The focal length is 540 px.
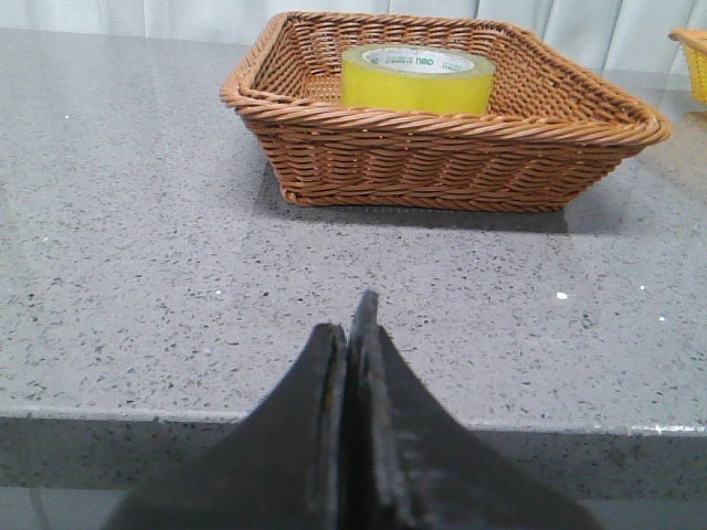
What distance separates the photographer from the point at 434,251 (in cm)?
28.6

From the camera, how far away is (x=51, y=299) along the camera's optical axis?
230 millimetres

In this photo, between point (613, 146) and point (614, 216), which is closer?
point (613, 146)

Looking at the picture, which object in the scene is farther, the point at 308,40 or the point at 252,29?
the point at 252,29

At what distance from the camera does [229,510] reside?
5.4 cm

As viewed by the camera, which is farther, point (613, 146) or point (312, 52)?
point (312, 52)

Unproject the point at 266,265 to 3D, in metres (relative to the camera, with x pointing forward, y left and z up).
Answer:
(0.262, 0.043, -0.012)

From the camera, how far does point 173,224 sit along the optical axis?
0.292 metres

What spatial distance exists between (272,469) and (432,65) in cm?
41.2

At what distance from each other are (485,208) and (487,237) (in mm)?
29

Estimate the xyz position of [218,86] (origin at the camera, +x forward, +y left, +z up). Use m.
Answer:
(0.543, 0.136, 0.154)

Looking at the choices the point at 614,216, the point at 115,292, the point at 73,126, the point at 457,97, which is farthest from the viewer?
the point at 73,126

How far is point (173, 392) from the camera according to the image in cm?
19.0

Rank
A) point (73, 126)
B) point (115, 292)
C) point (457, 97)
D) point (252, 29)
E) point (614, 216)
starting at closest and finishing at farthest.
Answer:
point (115, 292), point (614, 216), point (457, 97), point (73, 126), point (252, 29)

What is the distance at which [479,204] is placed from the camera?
1.057ft

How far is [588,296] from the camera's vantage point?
25.8 cm

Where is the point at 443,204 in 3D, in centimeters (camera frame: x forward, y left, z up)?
(32.1, -5.3, 2.1)

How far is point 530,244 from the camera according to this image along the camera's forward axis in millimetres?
299

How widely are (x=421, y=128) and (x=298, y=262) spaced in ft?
0.292

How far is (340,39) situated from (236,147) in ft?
0.720

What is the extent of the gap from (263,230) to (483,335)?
130mm

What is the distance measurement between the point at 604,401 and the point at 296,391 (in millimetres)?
155

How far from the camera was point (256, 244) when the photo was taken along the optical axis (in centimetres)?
27.9
